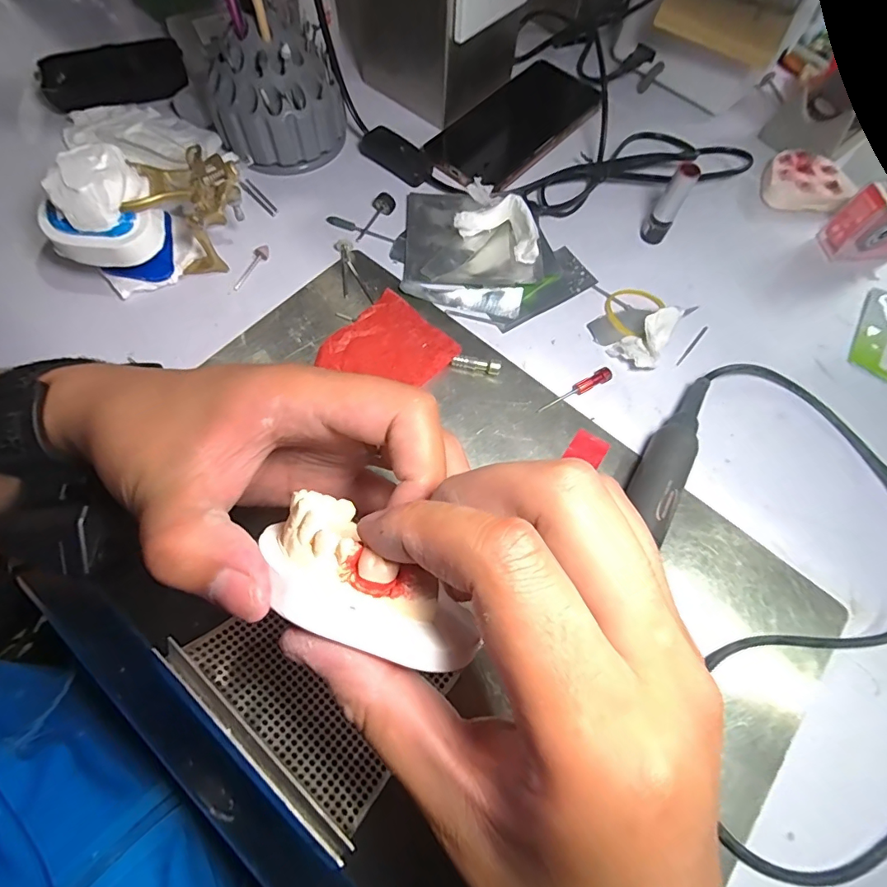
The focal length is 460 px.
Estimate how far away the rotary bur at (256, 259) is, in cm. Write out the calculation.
Edge pixels: (269, 250), (233, 287)
Physical size ≈ 3.8 cm
Apparent size = √((269 - 233)² + (287 - 250)²) = 52 px
Depth = focal length · physical size / apparent size = 460 · 3.8 / 52 = 33.6 cm
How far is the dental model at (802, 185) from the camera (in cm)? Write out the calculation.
Edge pixels: (760, 185), (857, 189)
Physical size ≈ 8.3 cm
Apparent size = √((857 - 760)² + (189 - 185)²) = 97 px
Depth = focal length · physical size / apparent size = 460 · 8.3 / 97 = 39.4 cm
